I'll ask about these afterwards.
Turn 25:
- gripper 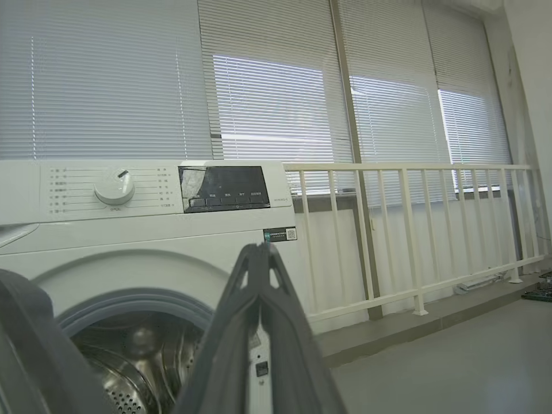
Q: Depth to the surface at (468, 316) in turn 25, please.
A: About 1.52 metres from the camera.
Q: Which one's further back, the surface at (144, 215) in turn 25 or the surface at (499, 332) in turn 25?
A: It's the surface at (499, 332) in turn 25.
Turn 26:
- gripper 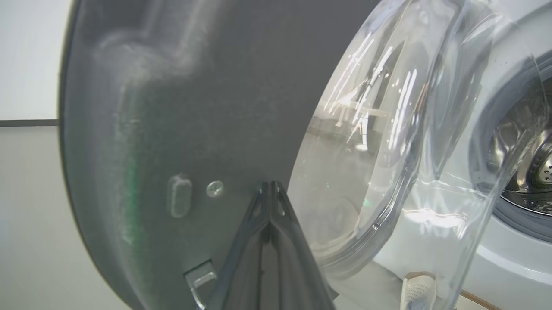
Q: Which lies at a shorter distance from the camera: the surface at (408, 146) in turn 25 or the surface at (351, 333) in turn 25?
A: The surface at (351, 333) in turn 25 is in front.
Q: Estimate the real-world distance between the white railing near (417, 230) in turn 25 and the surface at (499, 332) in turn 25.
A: About 0.59 metres.
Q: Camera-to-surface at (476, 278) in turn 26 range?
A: 0.40 metres, roughly.
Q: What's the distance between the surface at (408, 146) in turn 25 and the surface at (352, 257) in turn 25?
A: Around 0.77 metres, point to point.
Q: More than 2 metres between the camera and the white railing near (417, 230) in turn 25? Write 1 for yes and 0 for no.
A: 0
